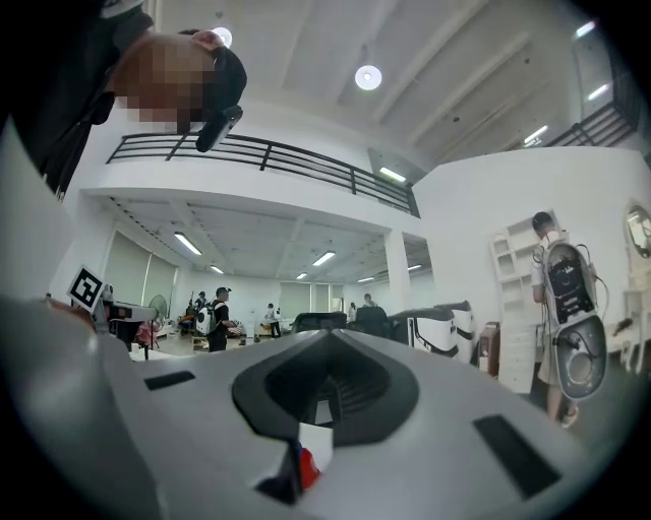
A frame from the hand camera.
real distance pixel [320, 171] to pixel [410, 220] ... 1.83m
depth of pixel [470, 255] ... 1.82m
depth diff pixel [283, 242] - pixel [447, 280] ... 1.17m
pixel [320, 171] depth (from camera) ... 2.27m
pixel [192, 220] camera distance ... 2.20m
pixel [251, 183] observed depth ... 1.61m
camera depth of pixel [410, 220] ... 2.64m
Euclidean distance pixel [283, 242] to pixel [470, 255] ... 3.51m
